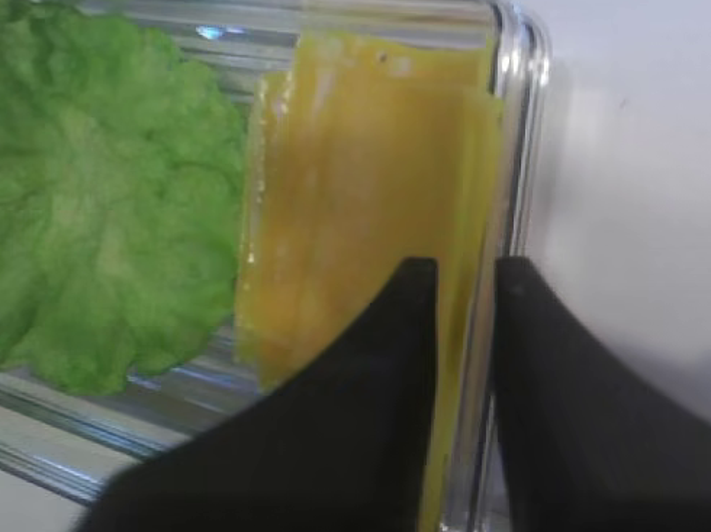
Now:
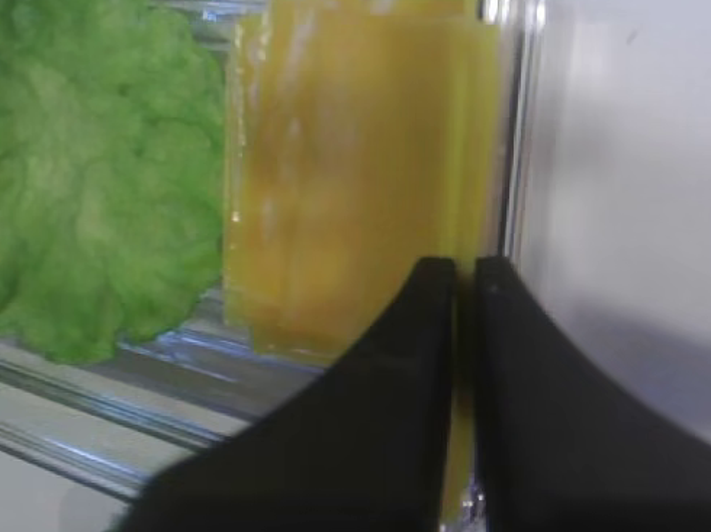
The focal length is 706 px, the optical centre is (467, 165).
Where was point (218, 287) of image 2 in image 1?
[229, 325]
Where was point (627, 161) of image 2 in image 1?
[618, 217]
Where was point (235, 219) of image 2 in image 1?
[250, 260]
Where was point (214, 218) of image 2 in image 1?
[229, 259]
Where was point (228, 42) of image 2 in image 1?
[252, 95]
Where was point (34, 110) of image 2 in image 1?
[62, 151]
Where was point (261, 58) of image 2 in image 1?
[284, 111]
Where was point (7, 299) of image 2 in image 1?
[23, 330]
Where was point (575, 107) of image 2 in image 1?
[571, 165]
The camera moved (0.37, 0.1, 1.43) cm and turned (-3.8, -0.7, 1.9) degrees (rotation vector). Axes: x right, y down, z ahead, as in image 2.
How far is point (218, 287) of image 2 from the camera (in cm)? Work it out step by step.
In image 1: (229, 325)
Lens distortion: small
Without the rotation = (229, 325) rotated by (3.8, 0.7, -1.9) degrees = (246, 283)
Parallax in x = 246 - 218 = 28 px
Pixels from centre = 246 - 467 = -221 px
Depth = (focal length × move right - pixels from centre × move ahead) / parallax = (706 × 0.37 - (-221) × 1.43) / 28 = (261.22 - (-316.03)) / 28 = 577.25 / 28 = 20.6 cm
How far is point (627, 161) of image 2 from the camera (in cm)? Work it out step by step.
In image 1: (618, 217)
Lens distortion: small
Without the rotation = (618, 217) rotated by (3.8, 0.7, -1.9) degrees = (628, 165)
Parallax in y = 165 - 161 = 4 px, too small to triangulate
Depth ≈ 18.5 cm
